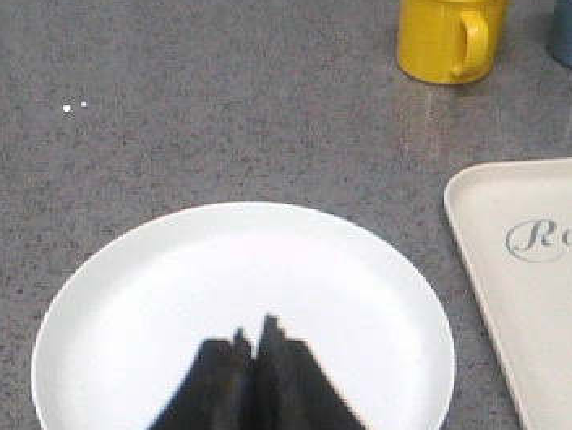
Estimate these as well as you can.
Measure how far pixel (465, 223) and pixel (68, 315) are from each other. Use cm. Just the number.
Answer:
21.4
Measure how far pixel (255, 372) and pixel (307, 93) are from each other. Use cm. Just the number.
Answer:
43.7
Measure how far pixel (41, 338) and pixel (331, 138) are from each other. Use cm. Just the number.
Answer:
22.7
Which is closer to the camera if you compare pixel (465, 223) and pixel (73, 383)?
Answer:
pixel (73, 383)
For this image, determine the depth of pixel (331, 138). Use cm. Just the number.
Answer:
50.2
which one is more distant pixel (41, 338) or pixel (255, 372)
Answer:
pixel (41, 338)
